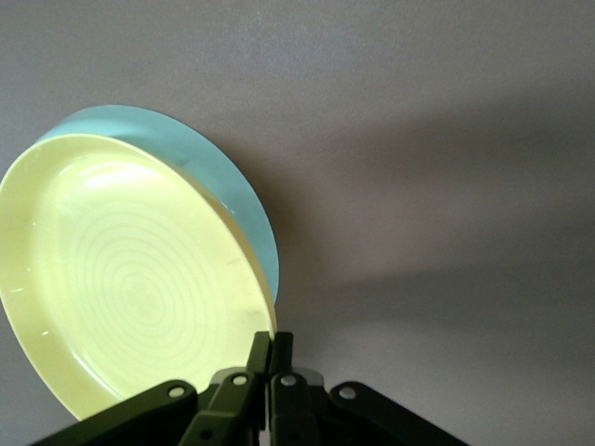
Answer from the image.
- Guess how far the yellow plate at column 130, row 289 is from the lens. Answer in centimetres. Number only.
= 18.8
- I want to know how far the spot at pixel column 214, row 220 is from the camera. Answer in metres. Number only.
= 0.158
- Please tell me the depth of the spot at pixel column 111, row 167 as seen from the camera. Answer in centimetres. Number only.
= 16.6
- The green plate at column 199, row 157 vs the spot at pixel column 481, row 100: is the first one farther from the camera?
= Yes
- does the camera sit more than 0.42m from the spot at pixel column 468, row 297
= No
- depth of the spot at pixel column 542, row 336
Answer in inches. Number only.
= 7.1
